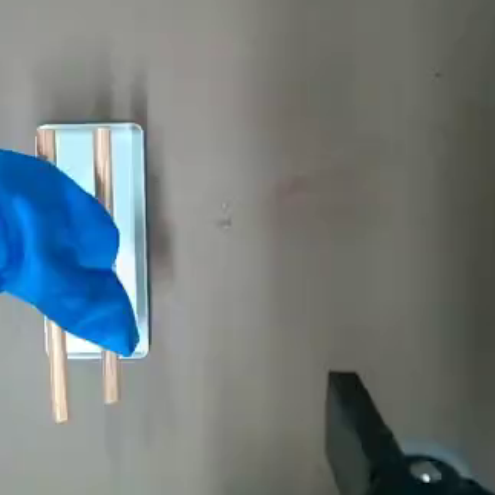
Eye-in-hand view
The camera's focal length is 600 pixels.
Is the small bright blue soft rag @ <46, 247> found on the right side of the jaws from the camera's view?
no
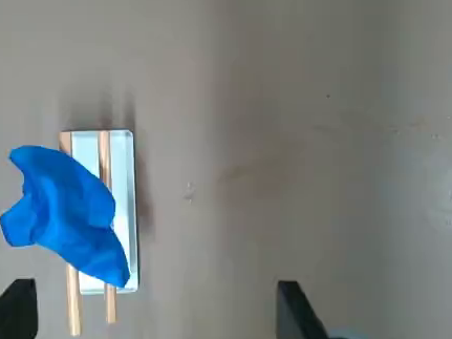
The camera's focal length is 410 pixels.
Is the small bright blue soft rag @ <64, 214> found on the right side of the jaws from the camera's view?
no
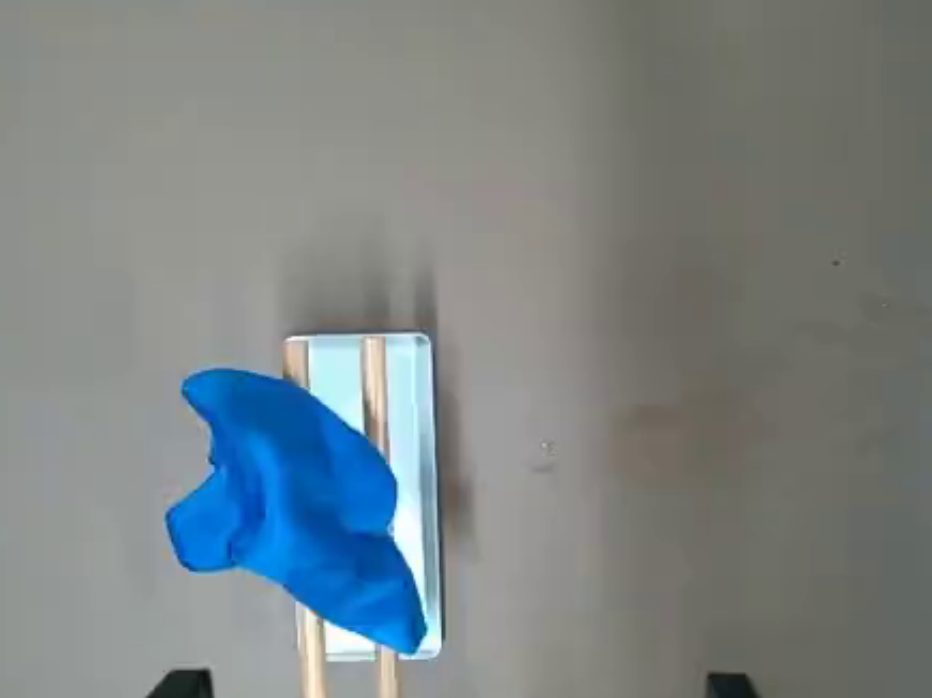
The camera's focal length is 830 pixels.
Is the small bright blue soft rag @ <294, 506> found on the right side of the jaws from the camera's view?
no
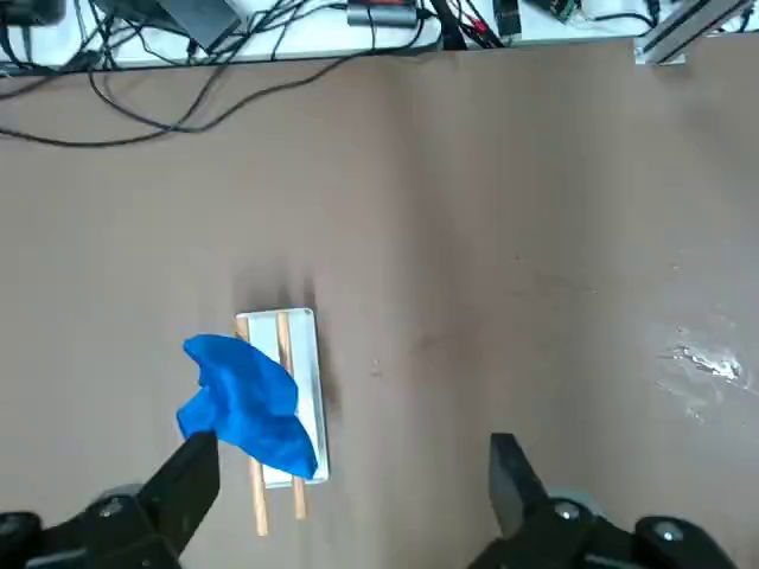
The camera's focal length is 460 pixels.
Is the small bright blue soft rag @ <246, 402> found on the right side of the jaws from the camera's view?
no
